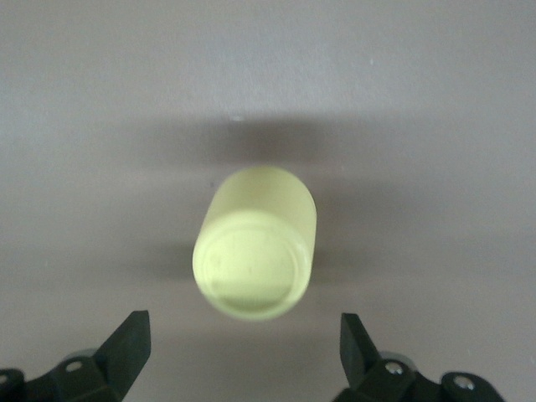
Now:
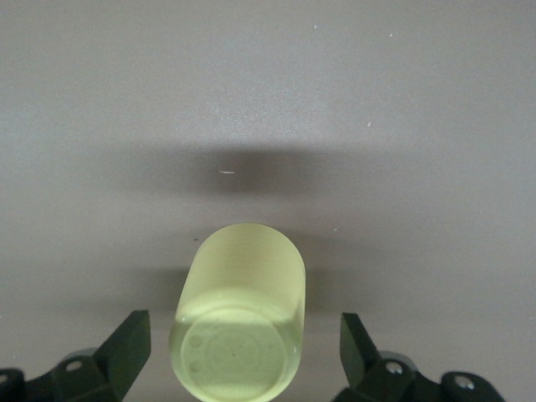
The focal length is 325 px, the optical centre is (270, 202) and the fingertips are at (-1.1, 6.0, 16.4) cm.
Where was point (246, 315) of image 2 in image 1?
[260, 235]
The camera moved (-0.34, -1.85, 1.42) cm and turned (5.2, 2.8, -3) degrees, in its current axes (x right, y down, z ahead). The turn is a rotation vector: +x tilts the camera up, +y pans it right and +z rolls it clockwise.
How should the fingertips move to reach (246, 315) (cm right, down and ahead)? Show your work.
In image 1: (260, 235)
Lens distortion: small
Corrected for the turn = (260, 235) rotated by (-5.2, -2.8, 3) degrees = (241, 264)
Shift in y = 264 - 315 = -51 px
Pixels from centre = 264 - 202 = 62 px
Depth = (focal length * move down - pixels from centre * move ahead) / shift = (325 * (-1.85) - 62 * 1.42) / (-51) = (-601.25 - 88.04) / (-51) = -689.29 / (-51) = 13.5 cm
Right of the camera = (x - centre x) * depth / focal length = (246 - 270) * 13.5 / 325 = -1.0 cm
Down from the camera = (y - centre y) * depth / focal length = (315 - 202) * 13.5 / 325 = 4.7 cm
From the fingertips = (right, down, depth) - fingertips = (-1.0, 4.7, 13.5) - (-1.1, 6.0, 16.4) = (0.1, -1.3, -2.9) cm
Between the fingers? maybe
